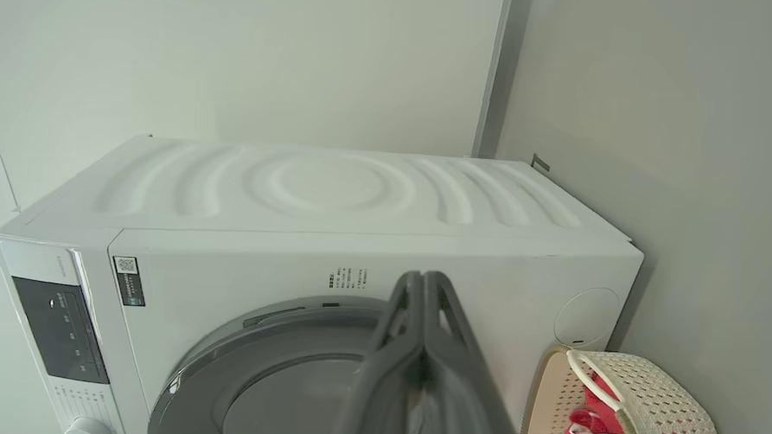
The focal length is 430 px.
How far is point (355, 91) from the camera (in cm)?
88.9
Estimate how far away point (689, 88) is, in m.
0.498
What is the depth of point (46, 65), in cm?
76.4
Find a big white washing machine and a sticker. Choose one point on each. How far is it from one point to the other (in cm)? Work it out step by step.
Big white washing machine: pixel (206, 264), depth ~ 44.7 cm
Sticker: pixel (129, 282), depth ~ 43.9 cm
Difference across the image ~ 7.9 cm
Depth difference = 44.7 - 43.9 = 0.8 cm
Distance = sqrt(difference across the image**2 + depth difference**2) = sqrt(7.9**2 + 0.8**2) = 7.9 cm
